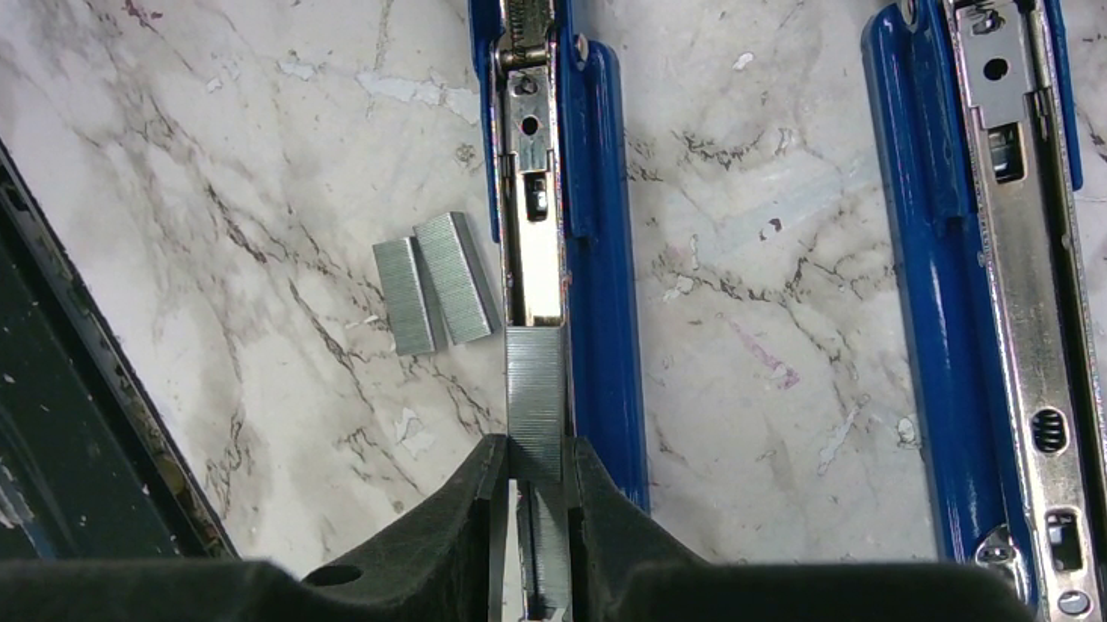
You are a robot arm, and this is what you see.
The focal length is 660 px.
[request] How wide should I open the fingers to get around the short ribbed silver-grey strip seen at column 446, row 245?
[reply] 1.5 centimeters
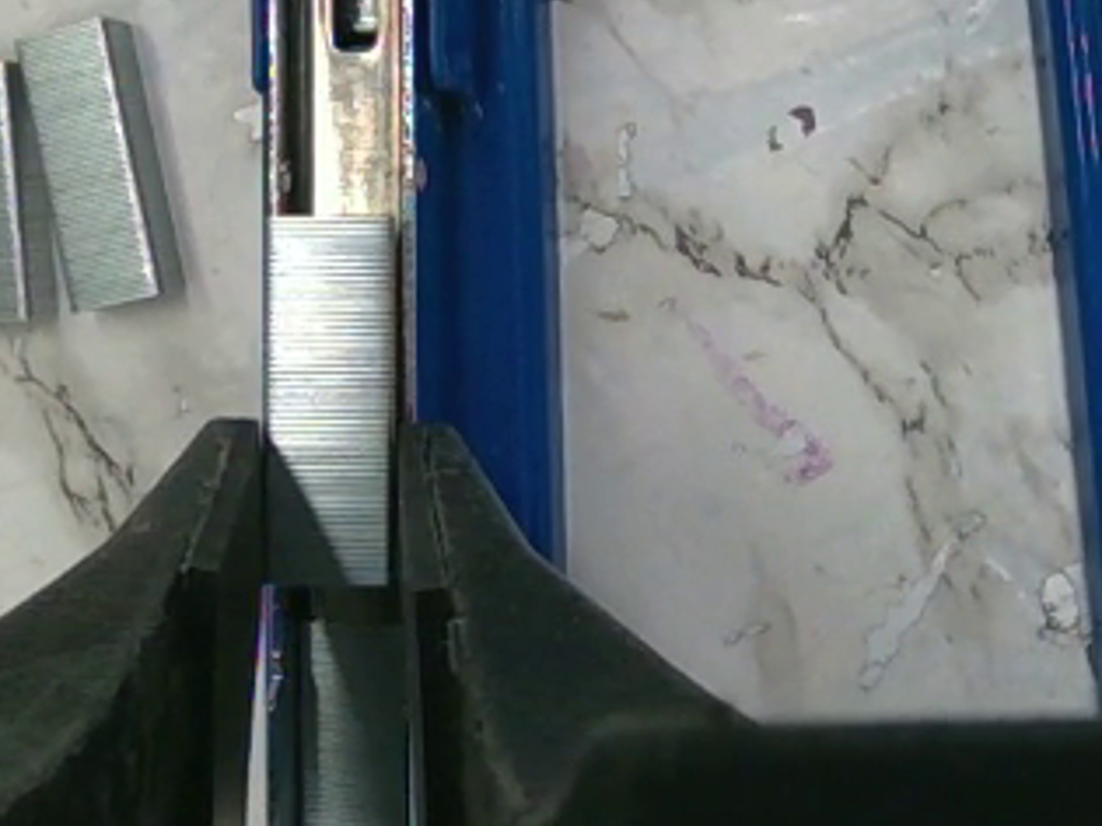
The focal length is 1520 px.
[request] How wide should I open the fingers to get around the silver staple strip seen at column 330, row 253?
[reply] 1.3 centimeters
